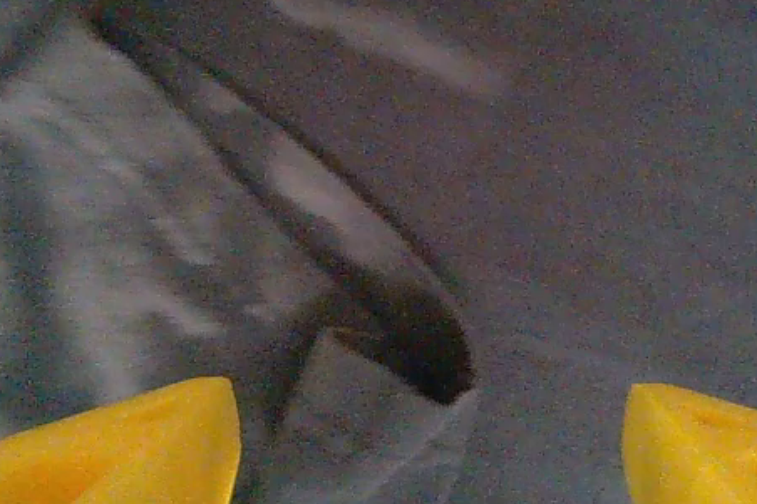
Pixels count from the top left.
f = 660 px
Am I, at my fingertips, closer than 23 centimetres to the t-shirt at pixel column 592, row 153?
yep
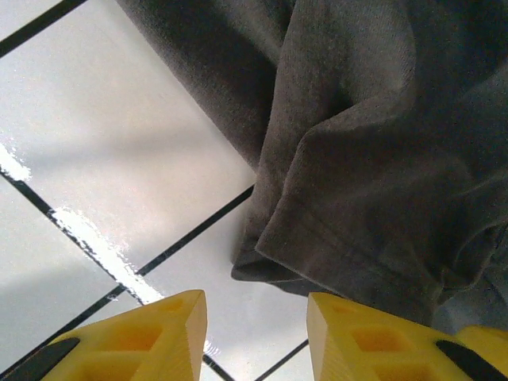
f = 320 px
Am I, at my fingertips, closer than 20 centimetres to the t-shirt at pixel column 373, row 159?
yep
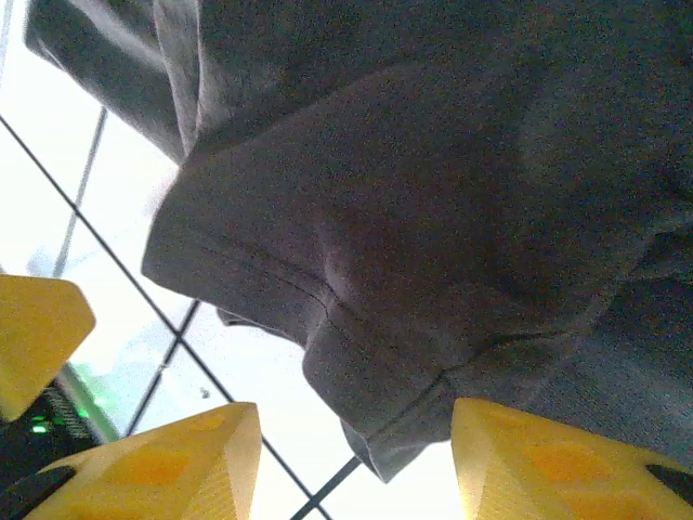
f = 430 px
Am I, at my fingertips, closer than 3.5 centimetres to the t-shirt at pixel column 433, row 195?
nope
